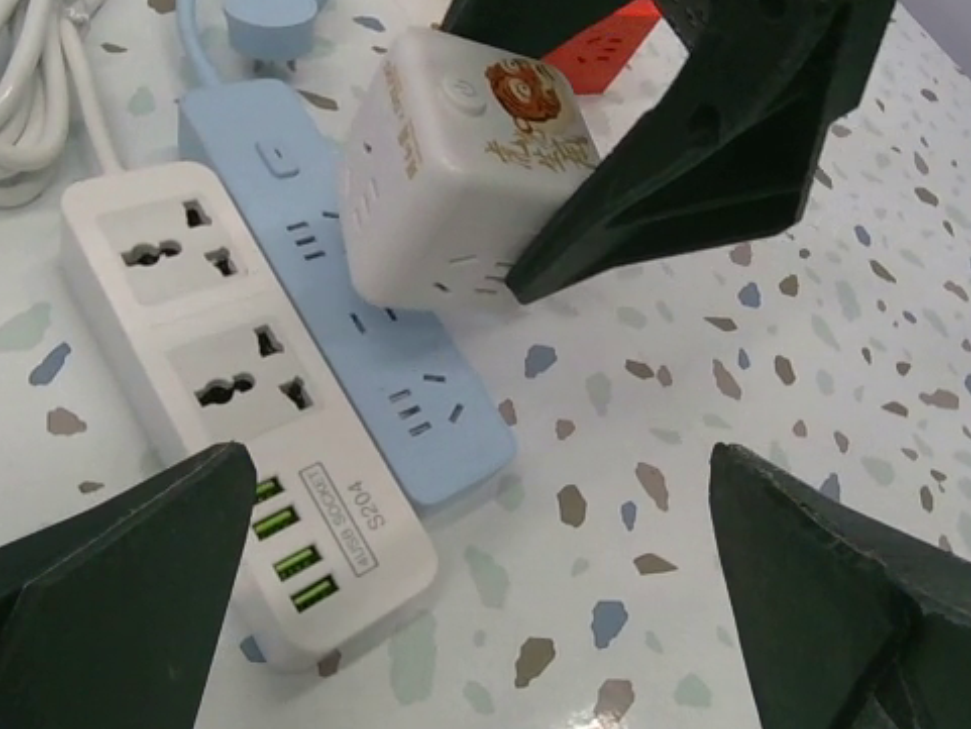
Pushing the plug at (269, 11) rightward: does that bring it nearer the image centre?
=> Yes.
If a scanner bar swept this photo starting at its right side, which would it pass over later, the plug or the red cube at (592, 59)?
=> The plug.
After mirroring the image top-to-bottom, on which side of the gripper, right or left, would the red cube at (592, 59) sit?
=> Right.
